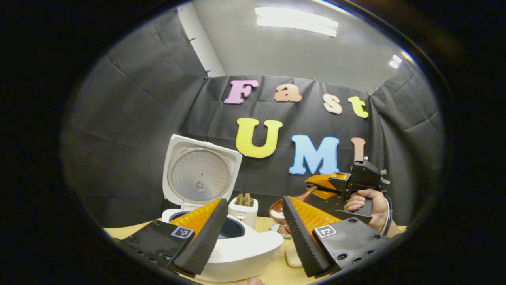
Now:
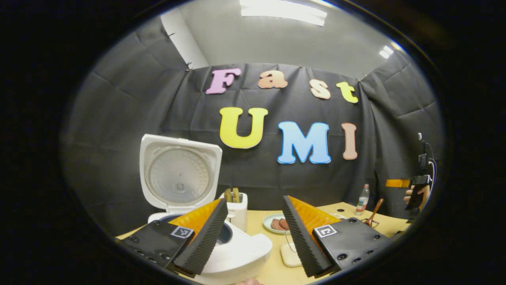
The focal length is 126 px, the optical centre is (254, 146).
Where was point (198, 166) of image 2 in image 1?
[219, 168]
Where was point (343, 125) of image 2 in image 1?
[353, 139]
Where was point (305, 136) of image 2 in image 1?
[316, 149]
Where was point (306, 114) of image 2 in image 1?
[318, 128]
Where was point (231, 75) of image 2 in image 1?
[248, 86]
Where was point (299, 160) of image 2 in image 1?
[309, 171]
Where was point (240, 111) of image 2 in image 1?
[256, 122]
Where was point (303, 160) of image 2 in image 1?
[312, 171]
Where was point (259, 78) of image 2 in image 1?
[275, 91]
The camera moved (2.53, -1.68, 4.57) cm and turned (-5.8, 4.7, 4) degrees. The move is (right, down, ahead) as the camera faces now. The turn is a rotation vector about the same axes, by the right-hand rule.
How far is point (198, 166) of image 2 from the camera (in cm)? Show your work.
Match in image 1: (219, 168)
Lens distortion: too large to triangulate
Depth ~ 35.4 cm
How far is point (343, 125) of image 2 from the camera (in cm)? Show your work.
Match in image 1: (353, 139)
Lens distortion: too large to triangulate
Depth ~ 79.6 cm
